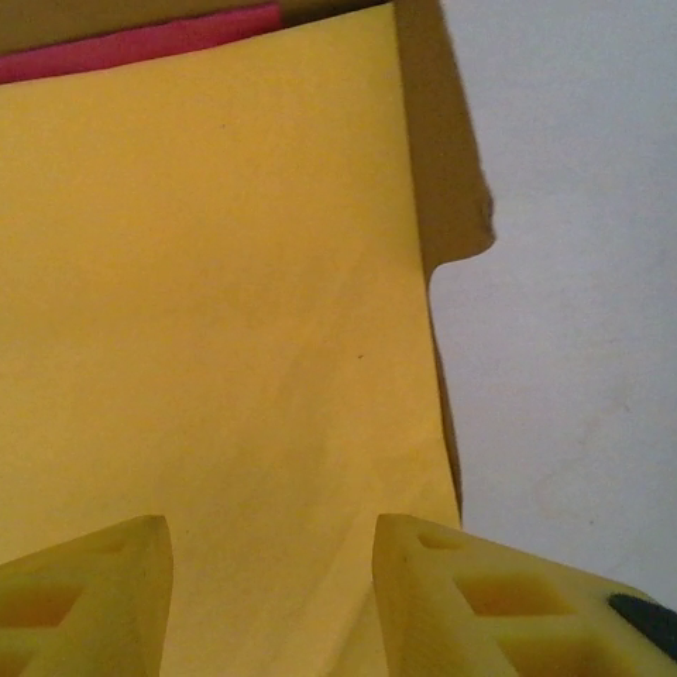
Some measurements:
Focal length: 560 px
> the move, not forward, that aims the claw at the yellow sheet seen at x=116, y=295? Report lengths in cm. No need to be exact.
4 cm to the left and 2 cm up
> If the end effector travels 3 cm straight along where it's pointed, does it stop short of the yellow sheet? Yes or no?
yes
